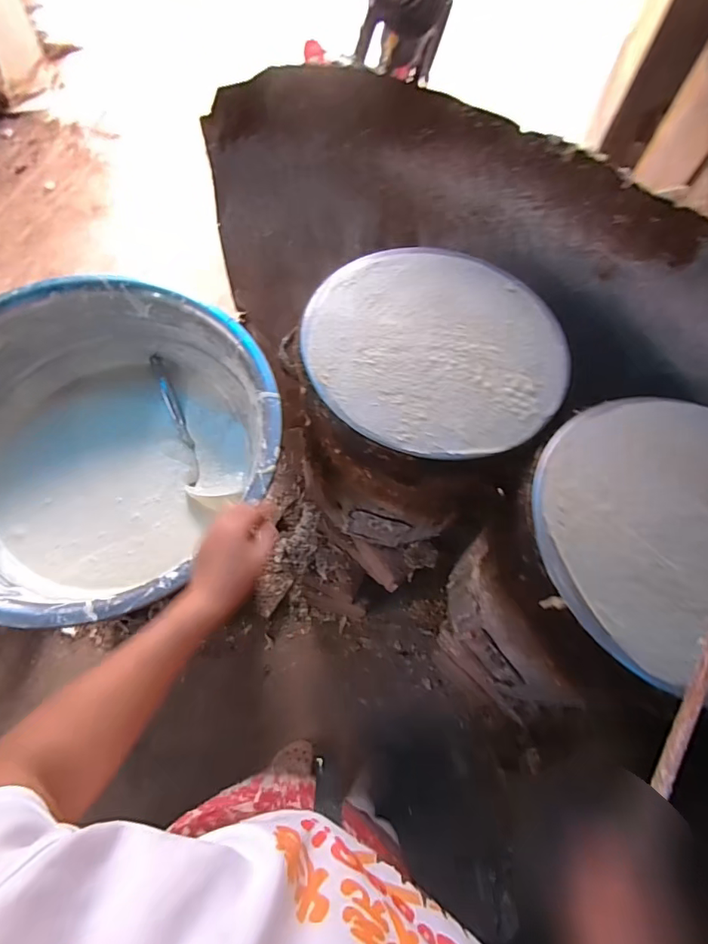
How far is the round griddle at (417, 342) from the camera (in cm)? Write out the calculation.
Opposite edges: (299, 354), (569, 354)
Real size ≈ 38.4 cm
Apparent size = 569 - 299 = 270 px
Focal length ≈ 470 px
Depth = focal length · real size / apparent size = 470 · 38.4 / 270 = 66.8 cm
